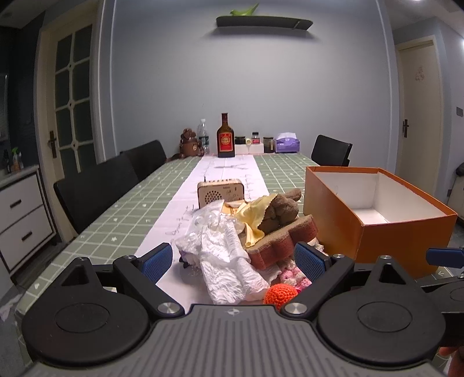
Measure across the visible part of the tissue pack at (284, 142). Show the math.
Actual size ≈ 16.0 cm
Endpoints: (273, 143), (299, 142)
Apparent size = sqrt((299 - 273)^2 + (143 - 142)^2) = 26 px
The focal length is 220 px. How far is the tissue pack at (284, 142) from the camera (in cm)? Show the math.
Depth = focal length * actual size / apparent size = 220 * 16.0 / 26 = 135.4 cm
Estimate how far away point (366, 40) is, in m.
1.055
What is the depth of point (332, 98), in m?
1.235
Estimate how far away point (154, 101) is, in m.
1.250
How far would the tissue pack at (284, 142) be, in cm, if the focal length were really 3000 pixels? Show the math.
Depth = focal length * actual size / apparent size = 3000 * 16.0 / 26 = 1846.2 cm
